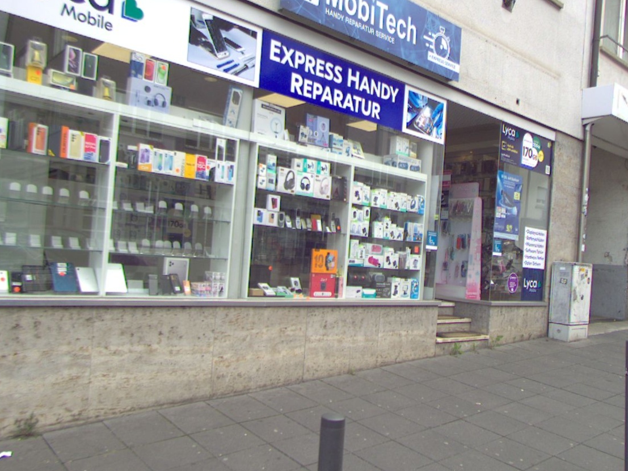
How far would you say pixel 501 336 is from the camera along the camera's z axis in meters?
7.23

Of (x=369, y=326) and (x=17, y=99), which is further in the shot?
(x=369, y=326)

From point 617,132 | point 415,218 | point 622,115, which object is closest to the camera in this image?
point 415,218

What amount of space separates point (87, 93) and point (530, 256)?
602 centimetres

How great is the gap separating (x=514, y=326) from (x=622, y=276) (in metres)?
4.56

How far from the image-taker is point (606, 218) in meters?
11.0

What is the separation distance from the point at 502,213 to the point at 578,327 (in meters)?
2.09

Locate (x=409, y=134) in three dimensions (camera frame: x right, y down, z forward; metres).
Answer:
(1.06, -1.07, 6.20)

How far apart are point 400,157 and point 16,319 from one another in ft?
13.1

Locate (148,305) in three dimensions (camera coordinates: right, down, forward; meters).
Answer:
(-1.24, 0.51, 4.25)

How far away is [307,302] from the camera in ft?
16.9

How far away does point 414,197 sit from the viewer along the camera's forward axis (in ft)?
20.4

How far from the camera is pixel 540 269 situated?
7.89 meters

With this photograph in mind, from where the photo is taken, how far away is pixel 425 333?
629 centimetres

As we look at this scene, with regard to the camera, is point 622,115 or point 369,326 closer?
point 369,326

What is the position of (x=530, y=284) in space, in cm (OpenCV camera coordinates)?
(300, 66, 771)

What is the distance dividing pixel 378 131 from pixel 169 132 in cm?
340

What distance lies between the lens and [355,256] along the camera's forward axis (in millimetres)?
5640

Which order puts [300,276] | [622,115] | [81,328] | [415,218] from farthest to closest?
1. [622,115]
2. [415,218]
3. [300,276]
4. [81,328]

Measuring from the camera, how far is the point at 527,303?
7.60 m

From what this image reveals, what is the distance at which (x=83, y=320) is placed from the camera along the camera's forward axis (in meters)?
3.95

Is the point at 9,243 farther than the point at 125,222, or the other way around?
the point at 125,222

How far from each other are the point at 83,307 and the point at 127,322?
1.13 feet
